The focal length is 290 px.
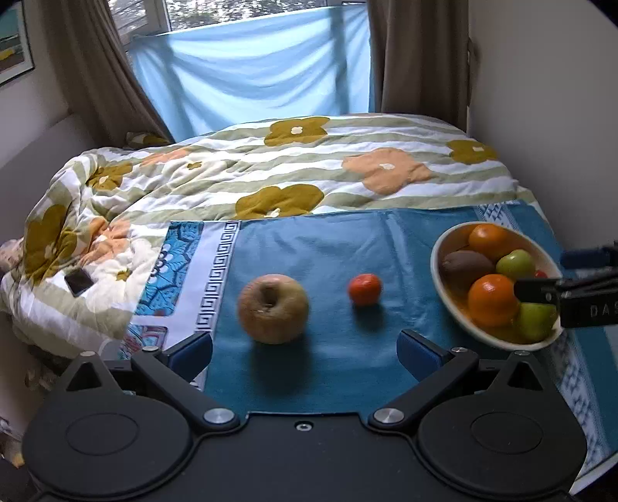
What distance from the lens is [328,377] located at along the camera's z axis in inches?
10.80

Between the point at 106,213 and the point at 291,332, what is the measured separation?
1000mm

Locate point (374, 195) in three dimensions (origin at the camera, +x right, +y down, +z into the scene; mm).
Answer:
(204, -210, 798)

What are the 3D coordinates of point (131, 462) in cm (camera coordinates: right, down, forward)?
(-3.4, 3.9, 4.0)

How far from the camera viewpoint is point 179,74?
1.24m

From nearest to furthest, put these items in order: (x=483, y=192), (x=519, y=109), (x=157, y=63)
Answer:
(x=483, y=192) → (x=519, y=109) → (x=157, y=63)

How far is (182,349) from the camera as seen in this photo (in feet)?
0.36

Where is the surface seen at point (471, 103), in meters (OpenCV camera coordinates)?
(0.874, -0.861, 1.138)

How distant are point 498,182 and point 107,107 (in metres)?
1.97

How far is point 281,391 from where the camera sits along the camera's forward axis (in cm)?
26.9

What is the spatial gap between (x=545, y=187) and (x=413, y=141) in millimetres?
567

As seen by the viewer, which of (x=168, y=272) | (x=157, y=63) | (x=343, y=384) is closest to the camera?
(x=343, y=384)

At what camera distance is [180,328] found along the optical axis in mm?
330

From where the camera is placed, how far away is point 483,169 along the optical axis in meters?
0.80

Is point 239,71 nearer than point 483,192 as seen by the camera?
No

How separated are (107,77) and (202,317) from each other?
5.405 feet

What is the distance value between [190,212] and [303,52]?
108.9 centimetres

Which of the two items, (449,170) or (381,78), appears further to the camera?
(381,78)

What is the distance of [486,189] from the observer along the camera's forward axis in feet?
2.44

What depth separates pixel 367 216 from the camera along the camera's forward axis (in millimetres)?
433

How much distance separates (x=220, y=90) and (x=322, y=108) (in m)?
0.59

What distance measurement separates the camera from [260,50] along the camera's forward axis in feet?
3.91
